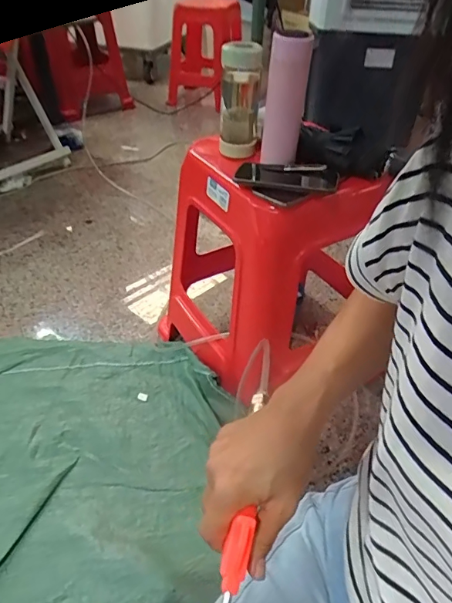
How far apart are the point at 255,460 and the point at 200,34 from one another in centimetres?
210.0

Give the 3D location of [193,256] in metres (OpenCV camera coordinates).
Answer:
(-0.073, -0.101, 1.020)

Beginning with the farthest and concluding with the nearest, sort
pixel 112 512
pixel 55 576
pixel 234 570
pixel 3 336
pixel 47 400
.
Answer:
pixel 3 336
pixel 47 400
pixel 112 512
pixel 55 576
pixel 234 570

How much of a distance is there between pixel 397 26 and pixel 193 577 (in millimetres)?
1556

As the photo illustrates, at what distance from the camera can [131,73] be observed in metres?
2.007

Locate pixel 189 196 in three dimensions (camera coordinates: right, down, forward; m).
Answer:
(-0.066, -0.190, 0.826)

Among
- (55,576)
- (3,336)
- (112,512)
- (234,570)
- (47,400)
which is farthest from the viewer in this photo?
(3,336)

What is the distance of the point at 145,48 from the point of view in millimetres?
1985

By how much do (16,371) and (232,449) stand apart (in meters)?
0.808

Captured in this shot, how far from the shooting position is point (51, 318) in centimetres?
114.3

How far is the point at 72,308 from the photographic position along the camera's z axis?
118.5 centimetres

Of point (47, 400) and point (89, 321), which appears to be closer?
point (47, 400)

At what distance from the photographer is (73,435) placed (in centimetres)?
91.6

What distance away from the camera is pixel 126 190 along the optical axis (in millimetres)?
1636

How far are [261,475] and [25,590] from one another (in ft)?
1.939

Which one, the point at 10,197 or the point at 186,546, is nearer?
the point at 186,546

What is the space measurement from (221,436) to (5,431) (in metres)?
0.695

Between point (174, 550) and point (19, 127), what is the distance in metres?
1.672

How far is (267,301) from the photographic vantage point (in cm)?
75.2

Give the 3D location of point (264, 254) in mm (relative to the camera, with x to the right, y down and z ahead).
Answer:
(61, -73, 719)

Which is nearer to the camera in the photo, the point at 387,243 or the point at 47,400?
the point at 387,243

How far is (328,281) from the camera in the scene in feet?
3.982

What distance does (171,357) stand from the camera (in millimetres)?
1047
